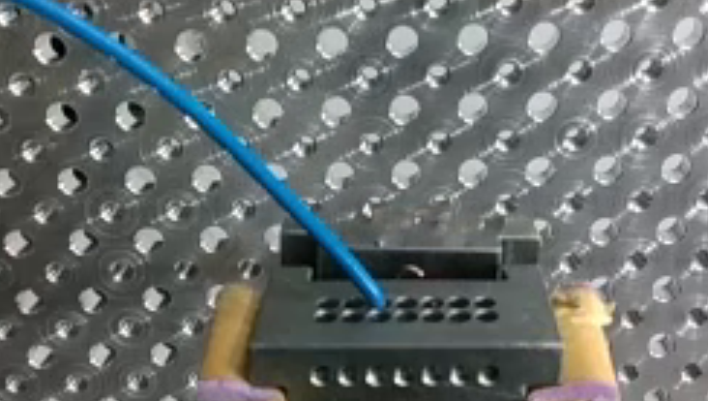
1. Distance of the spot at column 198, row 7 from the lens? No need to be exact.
I'd say 25 centimetres.
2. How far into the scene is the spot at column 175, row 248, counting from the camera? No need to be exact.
27 centimetres from the camera.
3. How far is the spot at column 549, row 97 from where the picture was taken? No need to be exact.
That's 25 centimetres.
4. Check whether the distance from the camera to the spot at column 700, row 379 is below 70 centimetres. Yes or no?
Yes
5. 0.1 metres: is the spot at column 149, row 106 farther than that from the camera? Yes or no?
Yes
